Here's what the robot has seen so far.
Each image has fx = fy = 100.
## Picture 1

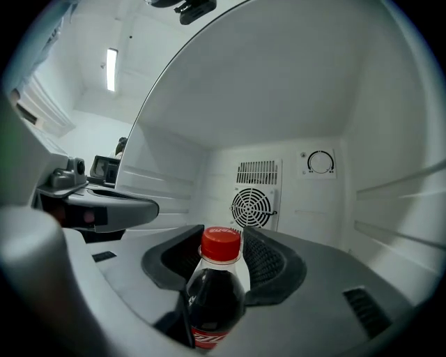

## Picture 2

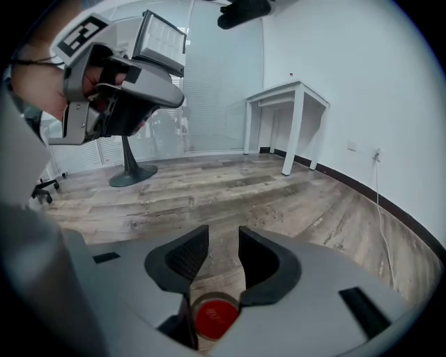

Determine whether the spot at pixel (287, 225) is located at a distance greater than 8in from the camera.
Yes
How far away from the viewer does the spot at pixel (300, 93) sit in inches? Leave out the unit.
21.1
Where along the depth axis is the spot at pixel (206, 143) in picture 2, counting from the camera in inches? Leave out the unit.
49.5
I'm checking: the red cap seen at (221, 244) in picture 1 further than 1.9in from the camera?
Yes
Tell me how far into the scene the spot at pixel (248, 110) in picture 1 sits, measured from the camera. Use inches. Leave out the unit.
5.3
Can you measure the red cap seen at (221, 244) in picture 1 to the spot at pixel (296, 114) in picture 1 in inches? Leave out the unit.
7.0
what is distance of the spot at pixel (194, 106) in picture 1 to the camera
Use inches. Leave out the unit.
5.6
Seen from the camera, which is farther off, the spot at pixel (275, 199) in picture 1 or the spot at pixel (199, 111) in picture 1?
spot at pixel (275, 199) in picture 1
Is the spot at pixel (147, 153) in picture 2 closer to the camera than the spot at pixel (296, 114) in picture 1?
No
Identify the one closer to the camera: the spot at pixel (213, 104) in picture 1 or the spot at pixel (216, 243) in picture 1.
spot at pixel (216, 243) in picture 1
